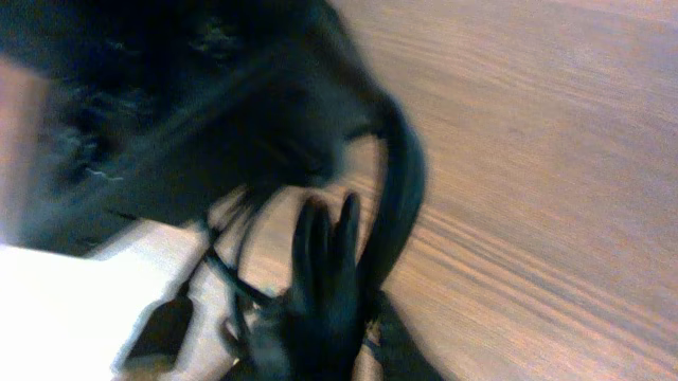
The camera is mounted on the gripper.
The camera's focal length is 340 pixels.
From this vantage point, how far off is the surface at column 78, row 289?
31 cm
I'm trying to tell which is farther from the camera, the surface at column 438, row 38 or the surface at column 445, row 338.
the surface at column 438, row 38
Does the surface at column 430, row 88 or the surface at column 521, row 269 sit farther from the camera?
the surface at column 430, row 88
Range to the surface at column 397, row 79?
32 cm
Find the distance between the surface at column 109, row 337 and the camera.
29 cm
